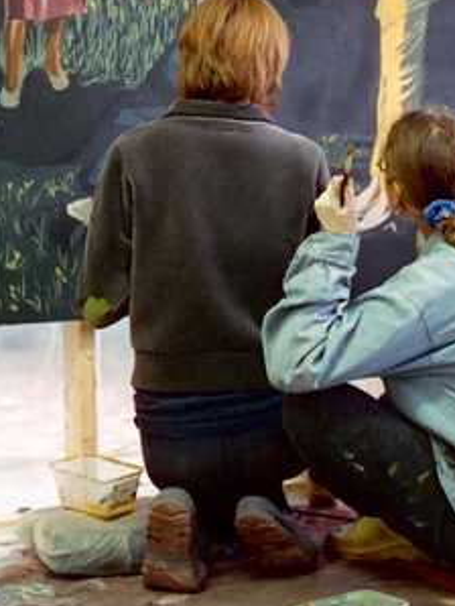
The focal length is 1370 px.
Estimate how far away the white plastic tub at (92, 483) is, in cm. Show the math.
Edges: (55, 484), (140, 484)
Physical size ≈ 16.5 cm
Apparent size = 140 - 55 = 85 px
Depth = focal length · physical size / apparent size = 1370 · 16.5 / 85 = 265.9 cm
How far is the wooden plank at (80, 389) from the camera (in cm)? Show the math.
Edges: (80, 321), (80, 456)
Physical size ≈ 28.2 cm
Apparent size = 456 - 321 = 135 px
Depth = focal length · physical size / apparent size = 1370 · 28.2 / 135 = 286.2 cm
